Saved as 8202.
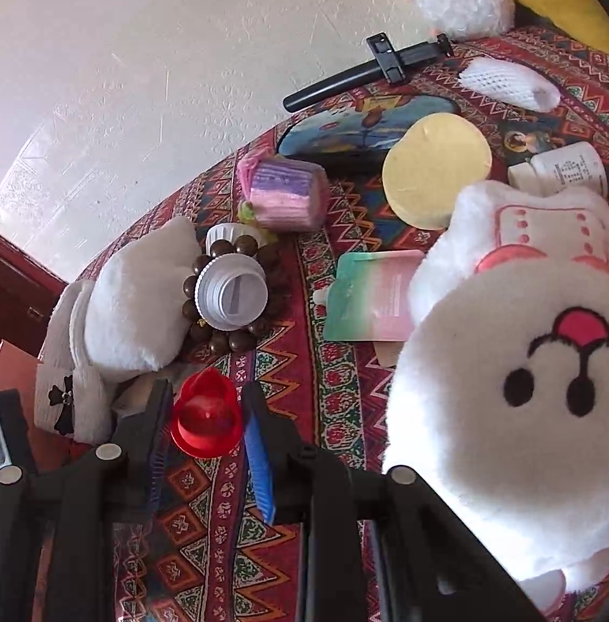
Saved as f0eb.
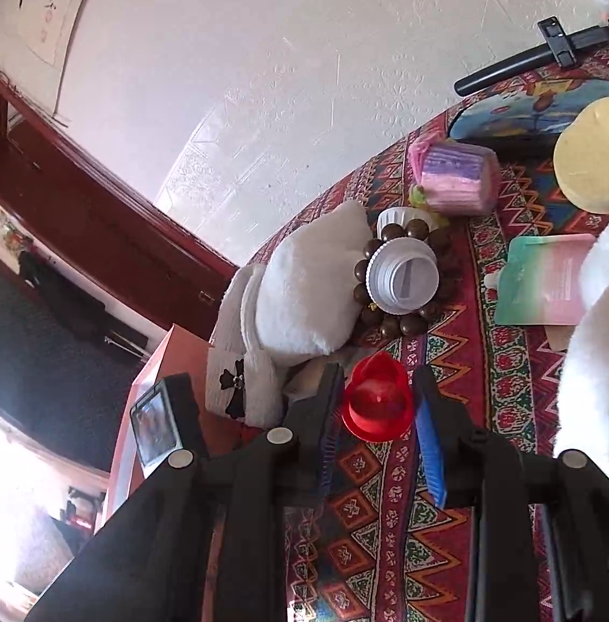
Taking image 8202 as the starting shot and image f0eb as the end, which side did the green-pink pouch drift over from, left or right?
Left.

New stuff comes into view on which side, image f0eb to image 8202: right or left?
Right.

